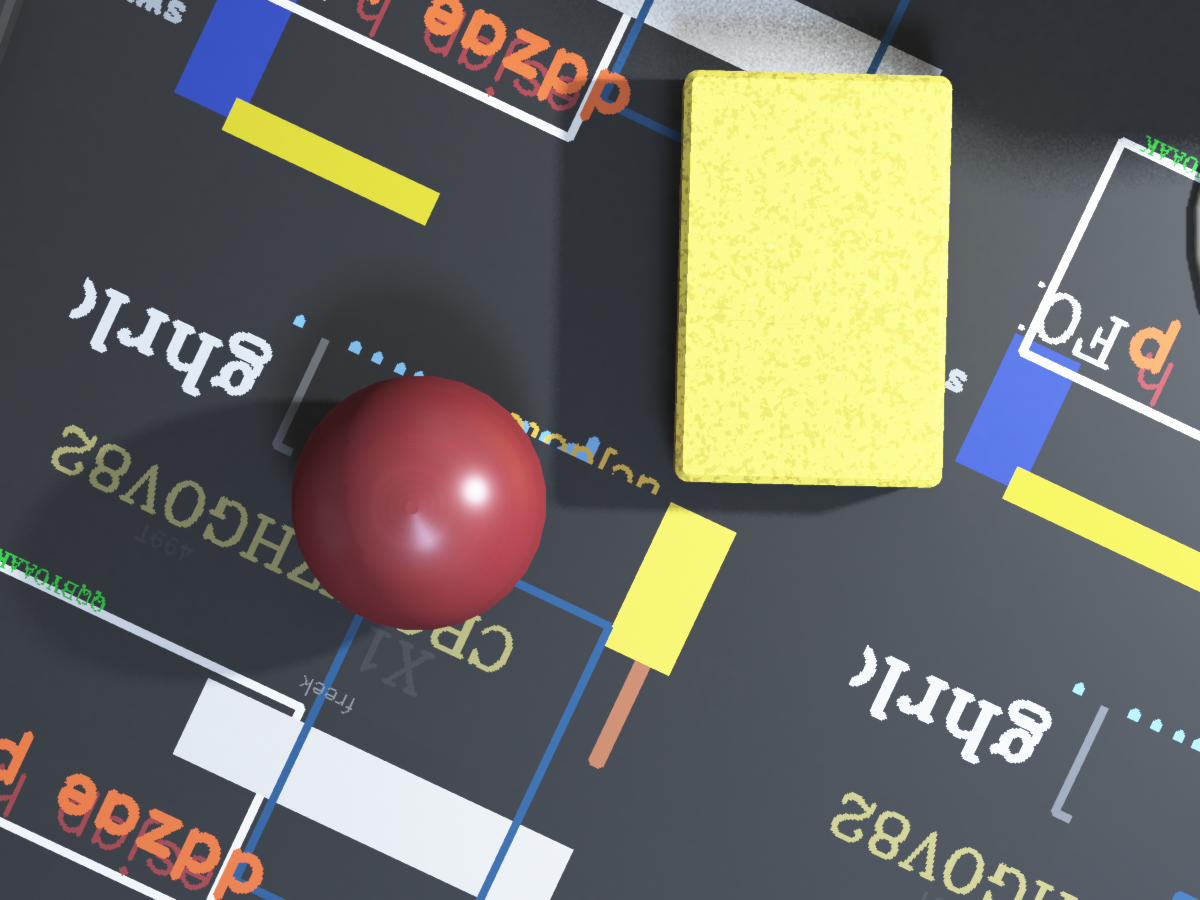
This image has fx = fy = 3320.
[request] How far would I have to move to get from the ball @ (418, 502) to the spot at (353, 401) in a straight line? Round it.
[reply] 4 cm
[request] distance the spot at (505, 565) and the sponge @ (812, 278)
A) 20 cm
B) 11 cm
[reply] B
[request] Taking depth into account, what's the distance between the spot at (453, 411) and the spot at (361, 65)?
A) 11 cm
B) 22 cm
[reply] A
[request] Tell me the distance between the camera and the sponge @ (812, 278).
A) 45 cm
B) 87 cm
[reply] B
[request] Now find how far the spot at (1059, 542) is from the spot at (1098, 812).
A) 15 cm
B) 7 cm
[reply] B
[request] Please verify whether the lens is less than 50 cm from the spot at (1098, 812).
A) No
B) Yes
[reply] A
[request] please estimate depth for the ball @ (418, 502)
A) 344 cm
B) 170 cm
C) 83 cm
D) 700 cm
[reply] C
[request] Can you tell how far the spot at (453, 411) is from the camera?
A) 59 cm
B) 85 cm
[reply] B
